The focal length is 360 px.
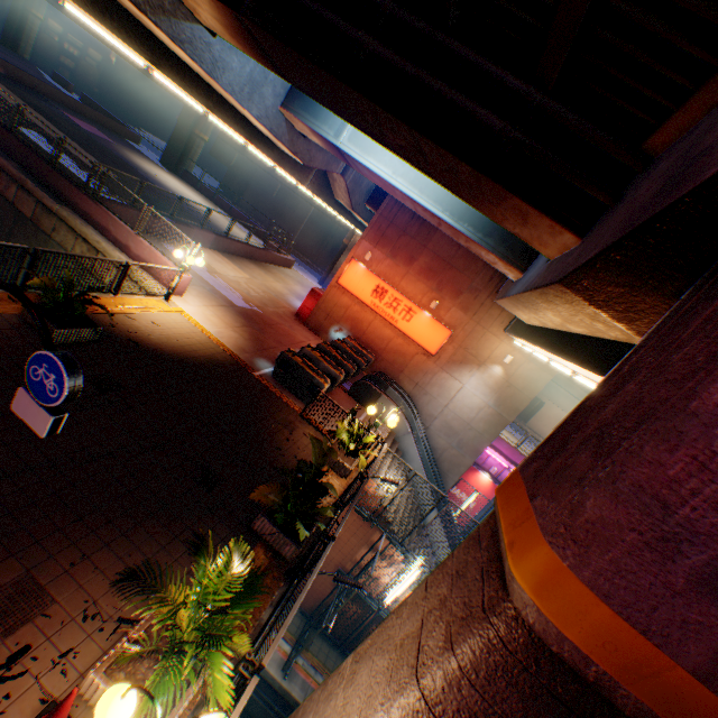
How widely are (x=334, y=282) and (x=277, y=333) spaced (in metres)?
5.06

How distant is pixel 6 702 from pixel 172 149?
44.4 m

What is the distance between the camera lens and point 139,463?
22.6 ft

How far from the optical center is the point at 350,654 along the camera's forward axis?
412 cm

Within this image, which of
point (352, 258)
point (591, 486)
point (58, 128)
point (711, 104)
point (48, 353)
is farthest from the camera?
point (58, 128)

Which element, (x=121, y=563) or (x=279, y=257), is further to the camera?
(x=279, y=257)

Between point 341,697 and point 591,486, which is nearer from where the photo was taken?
point 591,486

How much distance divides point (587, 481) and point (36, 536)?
671cm

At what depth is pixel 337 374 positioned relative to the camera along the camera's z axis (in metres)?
14.3

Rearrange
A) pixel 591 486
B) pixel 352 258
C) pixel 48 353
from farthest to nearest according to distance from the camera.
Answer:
pixel 352 258
pixel 48 353
pixel 591 486

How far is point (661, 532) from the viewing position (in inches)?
77.8

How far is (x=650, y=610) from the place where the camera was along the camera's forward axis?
6.59ft

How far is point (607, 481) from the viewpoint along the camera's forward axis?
7.18ft

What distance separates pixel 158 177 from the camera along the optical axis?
1214 inches

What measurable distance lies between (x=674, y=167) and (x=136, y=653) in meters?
7.41

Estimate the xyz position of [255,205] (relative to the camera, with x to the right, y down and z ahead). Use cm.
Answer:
(-1369, -2020, 4734)

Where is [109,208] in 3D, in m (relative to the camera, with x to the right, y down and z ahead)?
(-10.59, -6.40, 15.23)

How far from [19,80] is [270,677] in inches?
1718

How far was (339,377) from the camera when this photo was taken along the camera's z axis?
14.3 metres

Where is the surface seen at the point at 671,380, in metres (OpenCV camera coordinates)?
(1.99, 0.14, 2.28)

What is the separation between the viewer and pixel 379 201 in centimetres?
2239

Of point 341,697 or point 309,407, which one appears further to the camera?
point 309,407

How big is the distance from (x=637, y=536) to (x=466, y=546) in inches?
68.3
